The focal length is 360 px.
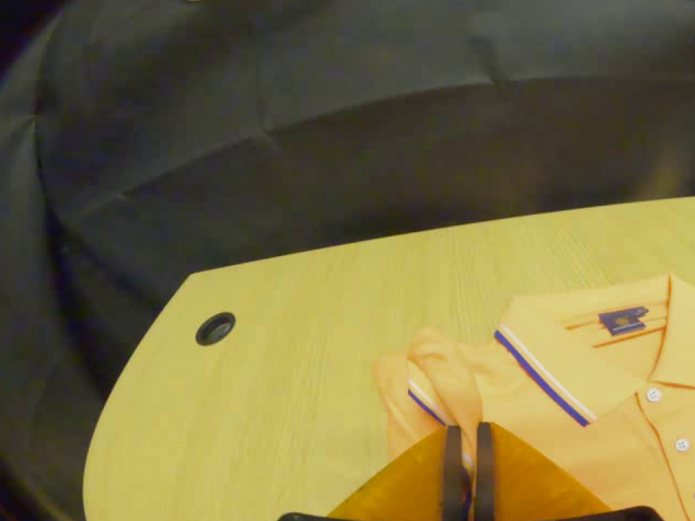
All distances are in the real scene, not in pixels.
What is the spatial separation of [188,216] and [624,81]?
0.668 metres

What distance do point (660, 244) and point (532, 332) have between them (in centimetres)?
18.8

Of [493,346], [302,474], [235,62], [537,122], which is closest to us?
[302,474]

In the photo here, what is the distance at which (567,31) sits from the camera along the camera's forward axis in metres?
0.259

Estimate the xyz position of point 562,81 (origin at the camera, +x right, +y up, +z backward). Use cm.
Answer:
(22.1, 24.2, -29.6)

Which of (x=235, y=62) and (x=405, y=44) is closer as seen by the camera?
(x=405, y=44)

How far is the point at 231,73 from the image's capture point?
16.26 inches

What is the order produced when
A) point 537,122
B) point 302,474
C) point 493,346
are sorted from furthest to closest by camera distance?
point 537,122
point 493,346
point 302,474

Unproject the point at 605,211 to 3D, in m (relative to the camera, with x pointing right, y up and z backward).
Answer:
(0.285, 0.069, -0.313)

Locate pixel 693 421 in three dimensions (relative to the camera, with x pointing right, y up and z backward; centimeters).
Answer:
(19.0, -11.2, -10.6)

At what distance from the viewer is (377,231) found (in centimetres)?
49.2

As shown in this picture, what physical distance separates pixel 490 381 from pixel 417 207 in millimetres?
307

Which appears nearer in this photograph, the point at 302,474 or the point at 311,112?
the point at 302,474

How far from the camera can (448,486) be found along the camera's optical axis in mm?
86

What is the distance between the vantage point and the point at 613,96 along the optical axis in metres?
0.276

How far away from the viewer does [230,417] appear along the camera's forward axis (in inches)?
9.88

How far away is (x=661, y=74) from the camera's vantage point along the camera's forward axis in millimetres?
225

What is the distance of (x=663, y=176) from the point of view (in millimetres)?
299

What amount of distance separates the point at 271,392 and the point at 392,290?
15.1 cm

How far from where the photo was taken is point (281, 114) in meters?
0.431

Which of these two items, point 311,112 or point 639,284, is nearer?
point 639,284

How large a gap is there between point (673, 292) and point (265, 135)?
510 mm

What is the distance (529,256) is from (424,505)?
11.10 inches
